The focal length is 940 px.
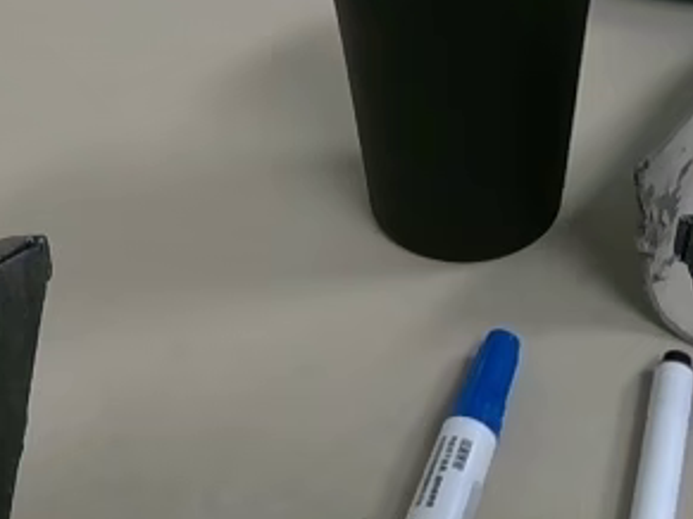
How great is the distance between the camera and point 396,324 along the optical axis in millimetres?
255

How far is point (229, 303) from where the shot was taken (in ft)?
0.87

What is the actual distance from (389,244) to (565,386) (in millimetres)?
67

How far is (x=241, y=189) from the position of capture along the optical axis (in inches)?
11.73

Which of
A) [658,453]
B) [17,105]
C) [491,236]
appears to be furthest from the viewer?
[17,105]

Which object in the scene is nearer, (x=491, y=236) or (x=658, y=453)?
(x=658, y=453)

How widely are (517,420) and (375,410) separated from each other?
3.4 centimetres

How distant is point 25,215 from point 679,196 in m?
0.20

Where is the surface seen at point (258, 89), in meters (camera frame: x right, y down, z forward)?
(-0.032, -0.062, 0.336)

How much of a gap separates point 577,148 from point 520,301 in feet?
0.22

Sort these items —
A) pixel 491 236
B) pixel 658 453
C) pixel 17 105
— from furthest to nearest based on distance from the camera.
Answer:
pixel 17 105, pixel 491 236, pixel 658 453

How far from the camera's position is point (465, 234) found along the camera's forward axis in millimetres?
261

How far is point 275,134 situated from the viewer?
316 mm

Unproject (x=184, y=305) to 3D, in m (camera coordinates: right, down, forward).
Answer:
(-0.046, 0.013, 0.264)

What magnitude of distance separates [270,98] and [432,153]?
0.10 metres

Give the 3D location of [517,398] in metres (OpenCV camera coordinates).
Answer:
(0.041, 0.033, 0.236)

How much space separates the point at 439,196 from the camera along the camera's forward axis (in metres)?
0.25

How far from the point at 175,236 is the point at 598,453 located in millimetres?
134

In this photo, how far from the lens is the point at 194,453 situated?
0.23 metres

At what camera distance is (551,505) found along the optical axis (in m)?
0.22

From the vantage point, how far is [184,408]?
0.24 m

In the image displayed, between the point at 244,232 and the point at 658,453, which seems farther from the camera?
the point at 244,232
